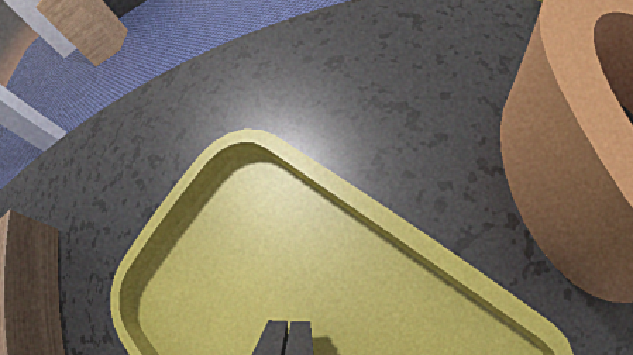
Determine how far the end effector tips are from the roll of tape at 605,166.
Around 94 mm.
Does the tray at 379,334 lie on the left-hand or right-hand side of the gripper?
Right.
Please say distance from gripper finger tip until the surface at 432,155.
Around 79 mm.
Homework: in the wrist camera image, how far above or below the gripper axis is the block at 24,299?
Down 12 mm.
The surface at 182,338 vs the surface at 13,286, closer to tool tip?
The surface at 182,338.
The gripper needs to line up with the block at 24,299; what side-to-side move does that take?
Left 147 mm.
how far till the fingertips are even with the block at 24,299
Around 12 mm.
